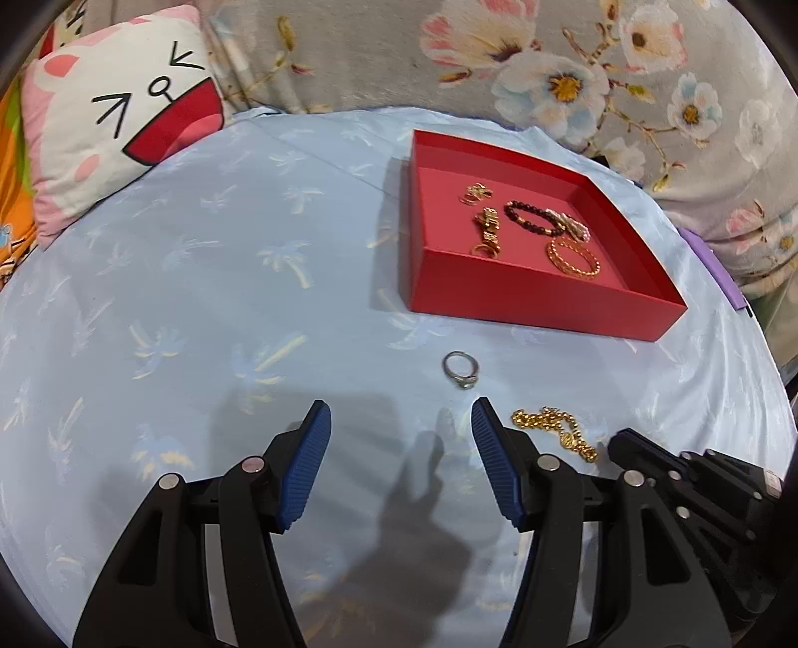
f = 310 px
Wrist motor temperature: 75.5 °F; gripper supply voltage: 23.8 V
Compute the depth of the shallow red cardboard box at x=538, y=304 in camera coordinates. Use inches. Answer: 7.1 in
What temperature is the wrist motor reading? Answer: 75.5 °F
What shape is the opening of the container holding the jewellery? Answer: Rectangular
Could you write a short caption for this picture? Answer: A robot gripper reaches over a pale blue sheet where jewellery lies in and around a red box.
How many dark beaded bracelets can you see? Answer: There is one dark beaded bracelet.
